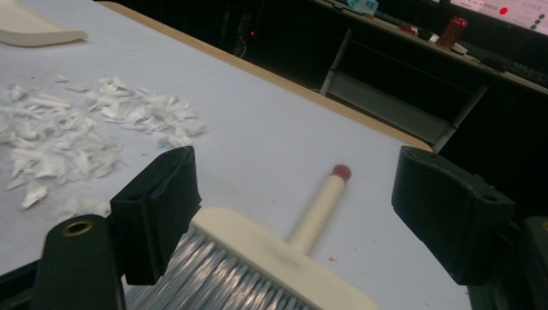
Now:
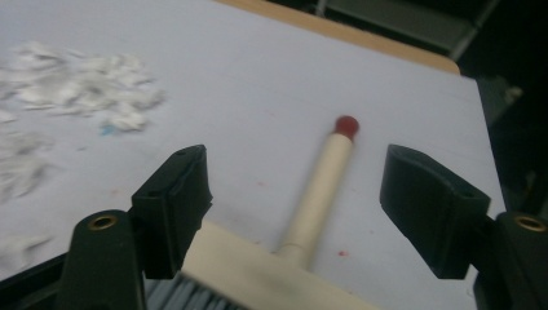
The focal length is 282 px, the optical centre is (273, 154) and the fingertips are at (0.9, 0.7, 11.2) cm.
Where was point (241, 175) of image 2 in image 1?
[258, 192]
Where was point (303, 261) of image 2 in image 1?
[305, 250]
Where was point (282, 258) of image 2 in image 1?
[290, 245]
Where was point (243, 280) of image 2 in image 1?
[256, 248]
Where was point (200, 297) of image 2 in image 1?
[218, 254]
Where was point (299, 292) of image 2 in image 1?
[301, 267]
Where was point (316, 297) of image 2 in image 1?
[313, 275]
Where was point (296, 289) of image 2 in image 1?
[299, 265]
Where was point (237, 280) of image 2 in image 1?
[251, 246]
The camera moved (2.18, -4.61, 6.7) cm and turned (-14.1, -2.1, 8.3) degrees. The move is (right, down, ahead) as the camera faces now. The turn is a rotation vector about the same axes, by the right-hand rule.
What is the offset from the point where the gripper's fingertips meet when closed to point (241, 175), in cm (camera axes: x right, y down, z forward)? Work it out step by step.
Match in image 1: (258, 192)
Lens distortion: small
With the camera's turn undone = (258, 192) rotated by (14.1, 2.1, -8.3) degrees = (269, 123)
Disparity in y = 123 − 175 = -52 px
Pixels from centre = 123 − 154 = -31 px
Depth = (focal length × move down − pixels from centre × move ahead) ÷ disparity = (282 × (-4.61) − (-31) × 6.7) ÷ (-52) = (-1300.02 − (-207.7)) ÷ (-52) = -1092.32 ÷ (-52) = 21.0 cm
Right of the camera = (x − centre x) × depth ÷ focal length = (241 − 273) × 21.0 ÷ 282 = -2.4 cm
Down from the camera = (y − centre y) × depth ÷ focal length = (175 − 154) × 21.0 ÷ 282 = 1.6 cm
Offset = (right, down, depth) − fingertips = (-2.4, 1.6, 21.0) − (0.9, 0.7, 11.2) = (-3.3, 0.9, 9.8) cm
Between the fingers? no
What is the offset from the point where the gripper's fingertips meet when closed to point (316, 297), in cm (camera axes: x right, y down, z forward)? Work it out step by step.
Match in image 1: (313, 275)
Lens distortion: small
With the camera's turn undone = (313, 275) rotated by (14.1, 2.1, -8.3) degrees = (332, 193)
Disparity in y = 193 − 297 = -104 px
Pixels from centre = 193 − 154 = 39 px
Depth = (focal length × move down − pixels from centre × move ahead) ÷ disparity = (282 × (-4.61) − 39 × 6.7) ÷ (-104) = (-1300.02 − 261.3) ÷ (-104) = -1561.32 ÷ (-104) = 15.0 cm
Right of the camera = (x − centre x) × depth ÷ focal length = (316 − 273) × 15.0 ÷ 282 = 2.3 cm
Down from the camera = (y − centre y) × depth ÷ focal length = (297 − 154) × 15.0 ÷ 282 = 7.6 cm
Offset = (right, down, depth) − fingertips = (2.3, 7.6, 15.0) − (0.9, 0.7, 11.2) = (1.4, 6.9, 3.8) cm
Between the fingers? no
